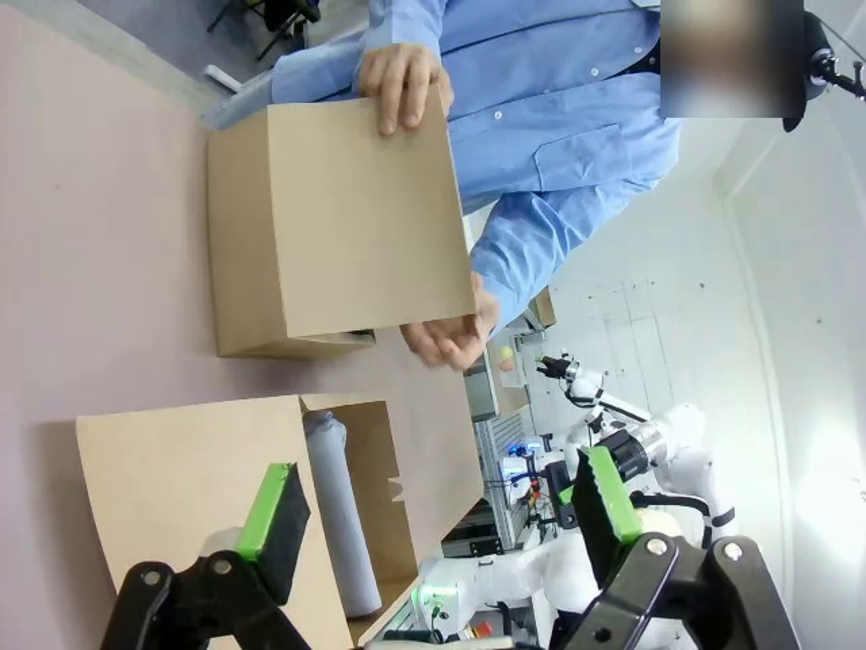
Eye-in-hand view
The box @ (334, 217) is approximately 24.6 cm in width.
In this image, the depth of the sleeve @ (533, 229) is roughly 65.8 cm.
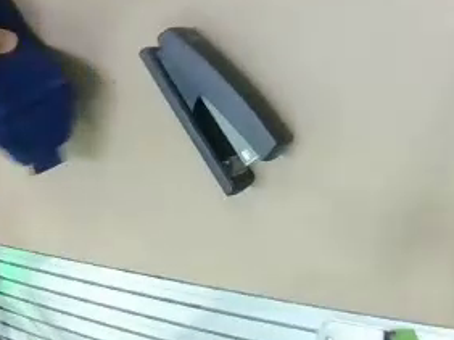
The black stapler @ (227, 121) is approximately 5.1 cm in width.
In this image, the depth of the black stapler @ (227, 121) is roughly 37.3 cm.
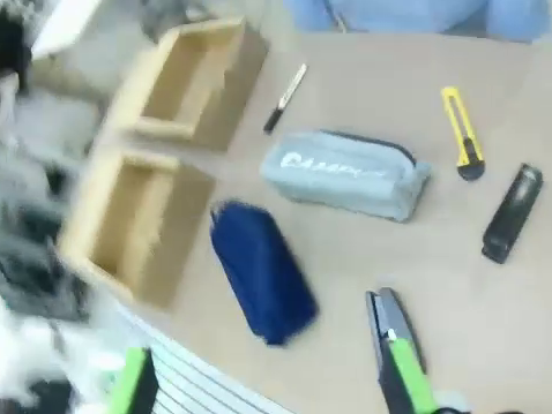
In this image, the depth of the navy pouch @ (273, 293) is roughly 51.5 cm.
